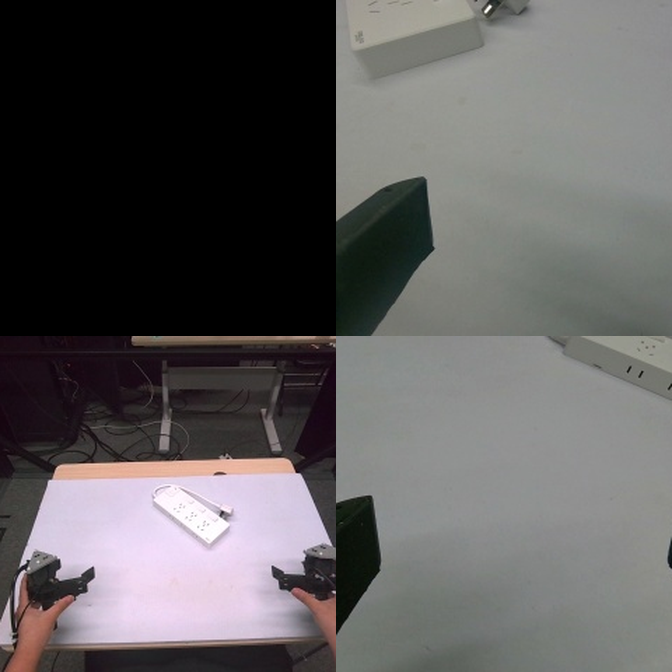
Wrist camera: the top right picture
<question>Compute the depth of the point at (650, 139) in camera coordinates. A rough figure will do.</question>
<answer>Around 6 inches.</answer>
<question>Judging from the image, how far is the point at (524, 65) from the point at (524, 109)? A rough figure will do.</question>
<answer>Around 2 inches.</answer>
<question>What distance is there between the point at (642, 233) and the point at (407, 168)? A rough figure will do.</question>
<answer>Around 5 inches.</answer>
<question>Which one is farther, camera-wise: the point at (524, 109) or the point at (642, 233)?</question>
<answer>The point at (524, 109).</answer>
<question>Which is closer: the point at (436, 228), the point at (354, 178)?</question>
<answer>The point at (436, 228).</answer>
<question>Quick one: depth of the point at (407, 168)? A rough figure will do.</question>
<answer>Around 7 inches.</answer>
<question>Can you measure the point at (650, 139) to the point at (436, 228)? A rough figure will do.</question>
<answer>Around 5 inches.</answer>
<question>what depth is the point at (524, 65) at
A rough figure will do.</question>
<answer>Around 9 inches.</answer>
